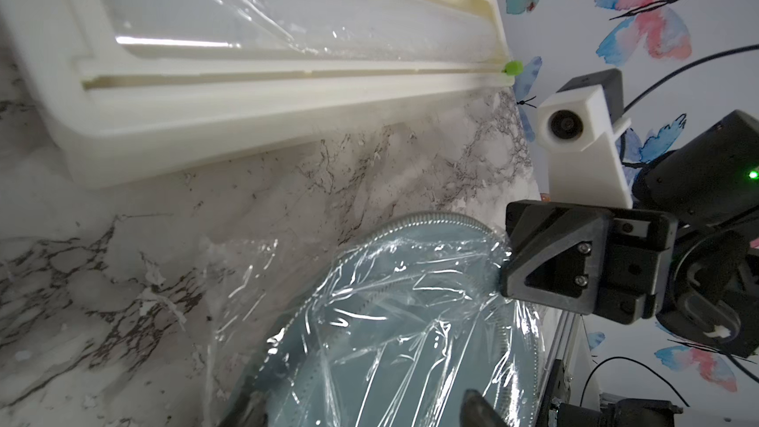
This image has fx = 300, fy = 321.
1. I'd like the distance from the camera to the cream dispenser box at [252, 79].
10.4 centimeters.
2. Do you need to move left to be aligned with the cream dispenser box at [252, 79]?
Yep.
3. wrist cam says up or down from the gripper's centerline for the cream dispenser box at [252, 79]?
Up.
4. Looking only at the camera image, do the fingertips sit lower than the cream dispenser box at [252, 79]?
Yep.
